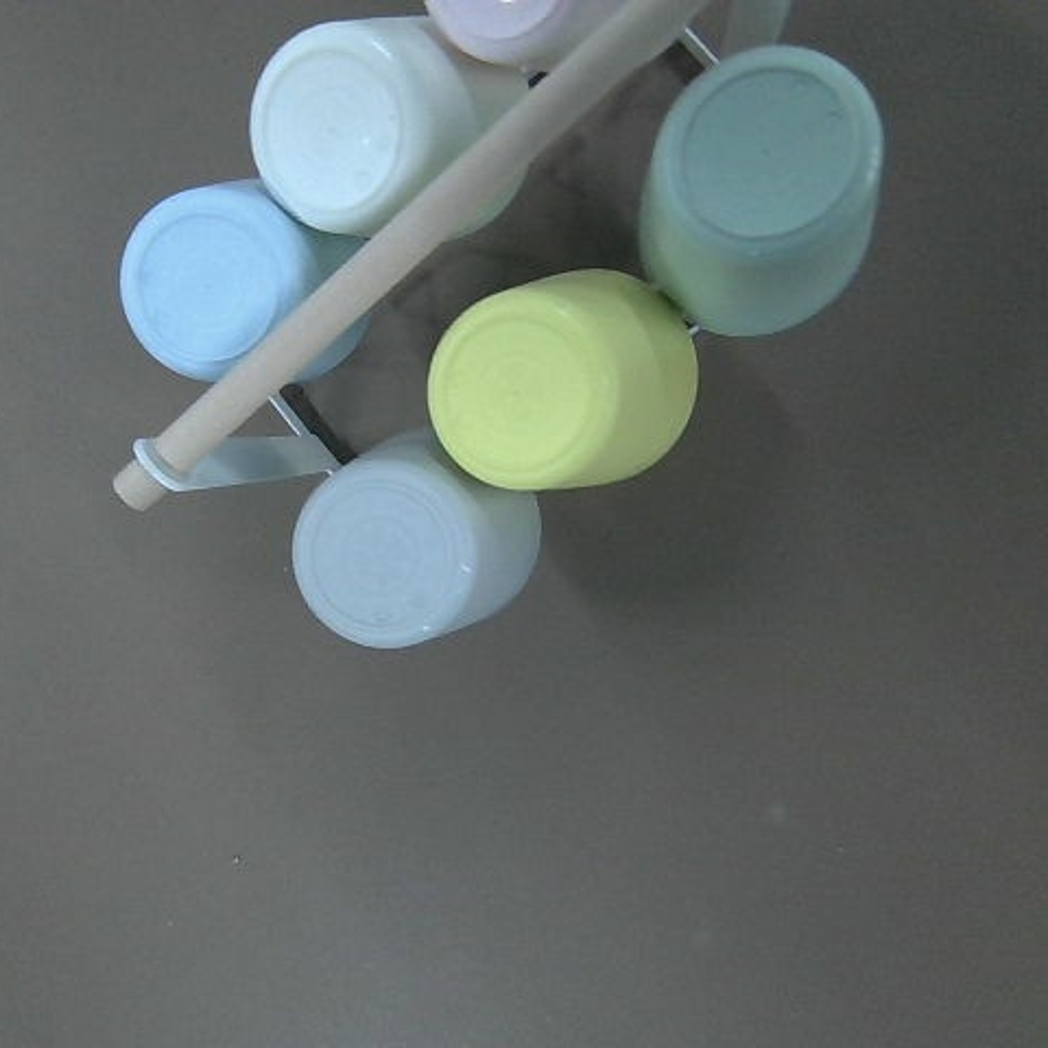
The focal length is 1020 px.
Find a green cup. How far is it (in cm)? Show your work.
Position in the image: (760, 186)
Edges: (647, 174), (876, 207)
Apparent span = √((876 - 647)² + (207 - 174)²) = 231 px
Actual span ≈ 6.0 cm
Depth = focal length × actual span / apparent span = 1020 × 6.0 / 231 = 26.5 cm
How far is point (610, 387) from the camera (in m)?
0.277
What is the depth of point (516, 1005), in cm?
46.9
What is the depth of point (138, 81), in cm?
46.8
